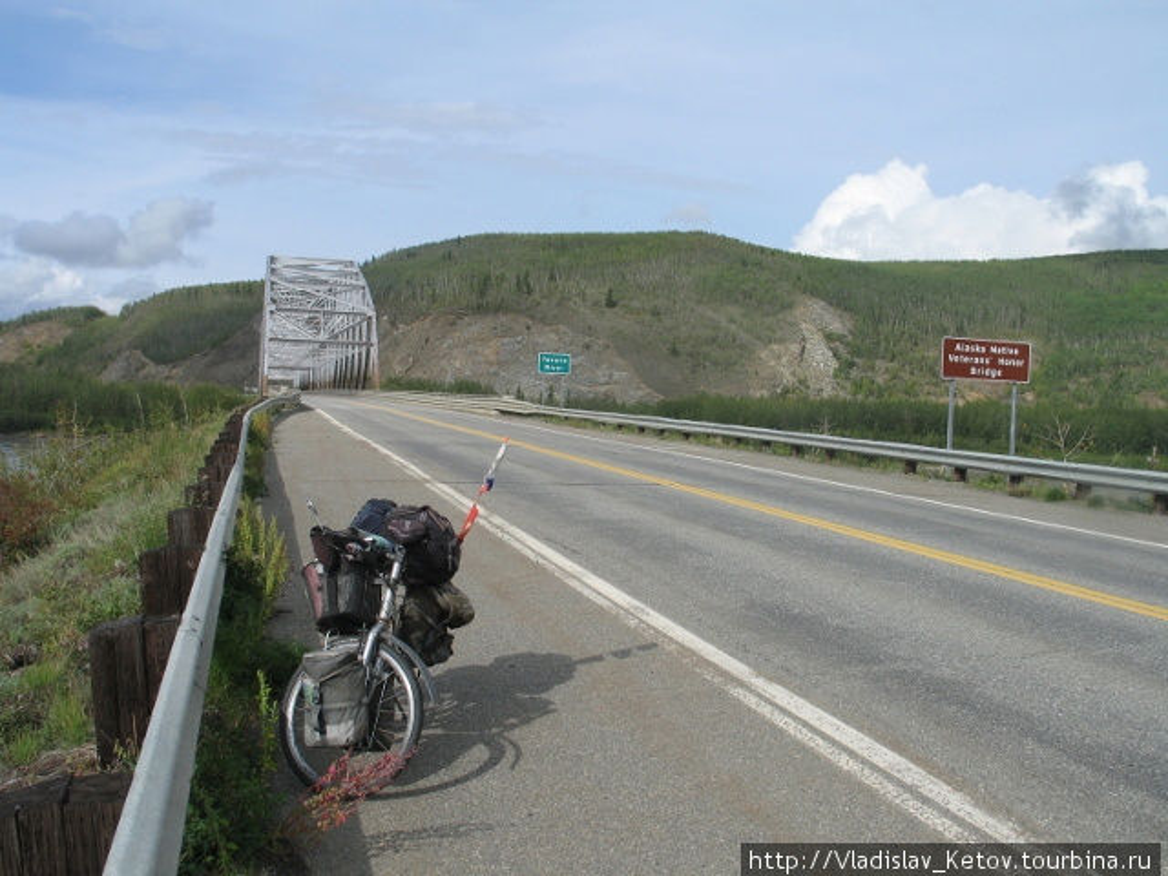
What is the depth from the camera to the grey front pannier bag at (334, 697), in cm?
421.1
